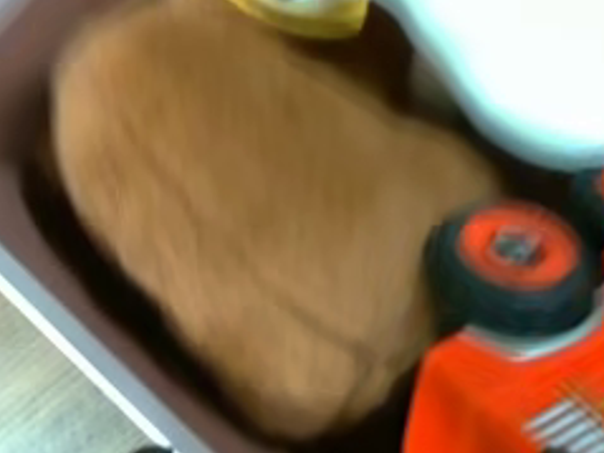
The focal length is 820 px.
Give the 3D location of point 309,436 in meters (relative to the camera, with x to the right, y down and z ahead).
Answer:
(0.002, 0.044, 0.173)

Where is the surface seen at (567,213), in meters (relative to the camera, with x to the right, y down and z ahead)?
(0.058, -0.003, 0.174)

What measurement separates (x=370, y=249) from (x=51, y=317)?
0.062m

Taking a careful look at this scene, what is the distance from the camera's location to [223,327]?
0.525ft

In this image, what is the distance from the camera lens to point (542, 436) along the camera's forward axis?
0.137 meters

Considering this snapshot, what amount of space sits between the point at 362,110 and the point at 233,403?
0.066m

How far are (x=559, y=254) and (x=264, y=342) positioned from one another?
2.36 inches

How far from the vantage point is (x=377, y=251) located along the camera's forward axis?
0.158m

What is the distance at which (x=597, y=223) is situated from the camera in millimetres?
166

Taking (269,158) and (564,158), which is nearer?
(269,158)

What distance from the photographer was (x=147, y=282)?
0.164 meters

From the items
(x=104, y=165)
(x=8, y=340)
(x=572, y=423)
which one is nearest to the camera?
(x=572, y=423)

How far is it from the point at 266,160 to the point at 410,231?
0.032 m

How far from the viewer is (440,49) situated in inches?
6.90

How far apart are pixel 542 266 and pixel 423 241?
0.024 meters

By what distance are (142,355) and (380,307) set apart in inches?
1.98

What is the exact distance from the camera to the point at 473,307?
0.151 meters

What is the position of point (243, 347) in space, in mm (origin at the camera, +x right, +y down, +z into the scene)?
(-11, 23, 161)

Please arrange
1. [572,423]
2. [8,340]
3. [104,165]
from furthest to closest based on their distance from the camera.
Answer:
[8,340]
[104,165]
[572,423]

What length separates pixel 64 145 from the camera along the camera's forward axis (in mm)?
170

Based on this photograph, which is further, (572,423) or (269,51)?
(269,51)

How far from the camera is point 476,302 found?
0.150 meters
